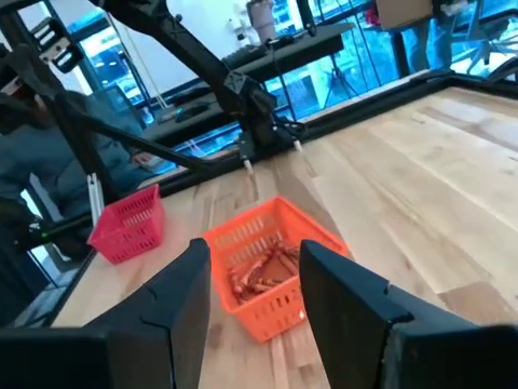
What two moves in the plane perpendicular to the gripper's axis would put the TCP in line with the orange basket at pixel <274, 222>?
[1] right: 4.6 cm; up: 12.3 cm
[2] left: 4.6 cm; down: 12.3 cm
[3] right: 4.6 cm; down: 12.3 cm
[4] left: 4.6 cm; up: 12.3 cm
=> 3
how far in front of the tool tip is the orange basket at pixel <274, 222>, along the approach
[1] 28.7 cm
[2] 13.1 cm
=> 1
